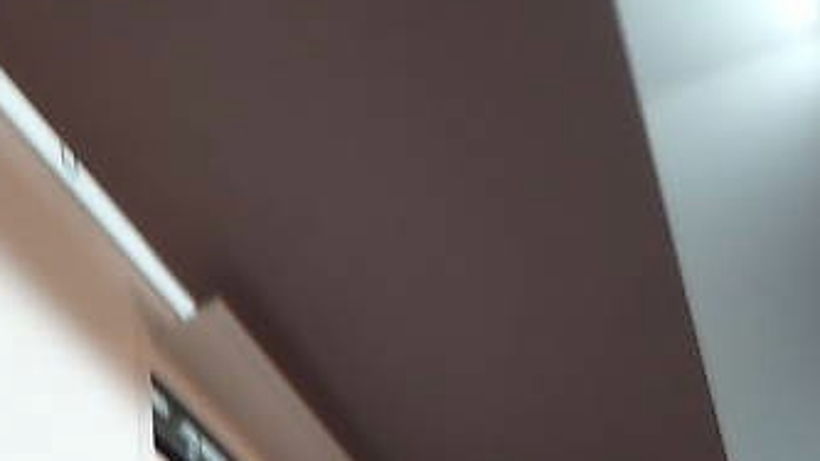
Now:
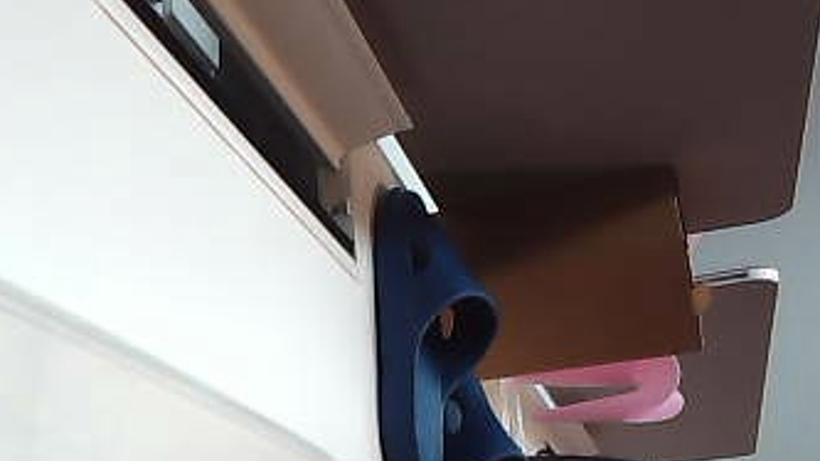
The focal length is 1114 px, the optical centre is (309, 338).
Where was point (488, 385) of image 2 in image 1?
out of view
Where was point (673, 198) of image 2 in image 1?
out of view
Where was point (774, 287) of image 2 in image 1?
out of view
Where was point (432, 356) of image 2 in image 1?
out of view
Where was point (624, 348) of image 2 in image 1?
out of view
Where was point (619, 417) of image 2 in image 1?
out of view
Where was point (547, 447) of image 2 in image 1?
out of view
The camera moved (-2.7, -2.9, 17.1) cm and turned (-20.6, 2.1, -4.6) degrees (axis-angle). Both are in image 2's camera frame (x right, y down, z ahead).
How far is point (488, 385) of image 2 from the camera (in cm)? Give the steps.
Same point in image 1: out of view, so can't triangulate
Depth: about 107.7 cm
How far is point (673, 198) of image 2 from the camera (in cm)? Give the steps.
Same point in image 1: out of view, so can't triangulate
Depth: about 92.7 cm
